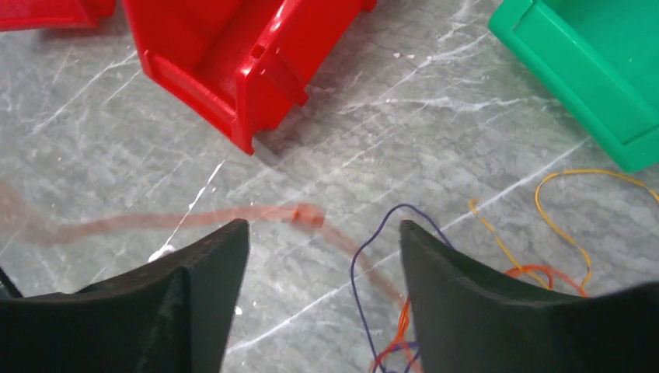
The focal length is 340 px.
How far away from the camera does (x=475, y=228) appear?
22.3 centimetres

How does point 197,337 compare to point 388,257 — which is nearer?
point 197,337

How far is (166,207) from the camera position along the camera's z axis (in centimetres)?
28.4

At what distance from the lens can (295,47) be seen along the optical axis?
21.2 cm

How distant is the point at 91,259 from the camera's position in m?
0.296

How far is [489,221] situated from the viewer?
22.1cm

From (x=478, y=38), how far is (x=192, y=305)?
245mm

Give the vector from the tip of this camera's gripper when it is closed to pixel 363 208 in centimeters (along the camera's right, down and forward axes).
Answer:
(2.6, -0.2, 9.4)

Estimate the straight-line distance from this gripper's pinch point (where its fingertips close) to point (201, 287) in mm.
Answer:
62

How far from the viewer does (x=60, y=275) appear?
303 millimetres

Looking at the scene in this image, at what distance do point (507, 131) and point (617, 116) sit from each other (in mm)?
59

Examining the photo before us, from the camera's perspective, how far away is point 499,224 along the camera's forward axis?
0.720 feet

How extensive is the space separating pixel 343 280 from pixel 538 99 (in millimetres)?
181

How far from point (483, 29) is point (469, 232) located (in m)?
0.144

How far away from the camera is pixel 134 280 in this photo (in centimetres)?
8.1

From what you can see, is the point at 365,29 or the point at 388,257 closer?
the point at 388,257

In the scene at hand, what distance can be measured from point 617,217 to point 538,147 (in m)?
0.061

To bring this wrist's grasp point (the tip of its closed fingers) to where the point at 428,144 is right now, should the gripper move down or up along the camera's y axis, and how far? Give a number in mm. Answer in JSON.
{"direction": "up", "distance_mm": 47}

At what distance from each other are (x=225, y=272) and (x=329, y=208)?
13.5 cm

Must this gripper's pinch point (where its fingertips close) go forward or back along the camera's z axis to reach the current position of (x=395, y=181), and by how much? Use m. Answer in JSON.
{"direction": "forward", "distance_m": 0.090}

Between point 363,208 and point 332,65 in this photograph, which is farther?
point 332,65

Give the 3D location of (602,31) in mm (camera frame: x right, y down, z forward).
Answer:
(174, -100, 217)

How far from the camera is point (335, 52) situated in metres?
0.264

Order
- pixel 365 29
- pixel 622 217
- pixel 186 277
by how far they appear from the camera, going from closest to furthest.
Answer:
pixel 186 277, pixel 622 217, pixel 365 29

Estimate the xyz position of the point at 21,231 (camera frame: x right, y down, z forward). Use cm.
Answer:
(-30.2, 4.4, 32.1)

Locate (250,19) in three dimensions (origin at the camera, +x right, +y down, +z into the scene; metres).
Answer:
(-0.072, -0.141, 0.284)

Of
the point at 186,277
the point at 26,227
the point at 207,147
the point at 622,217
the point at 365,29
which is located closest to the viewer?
the point at 186,277
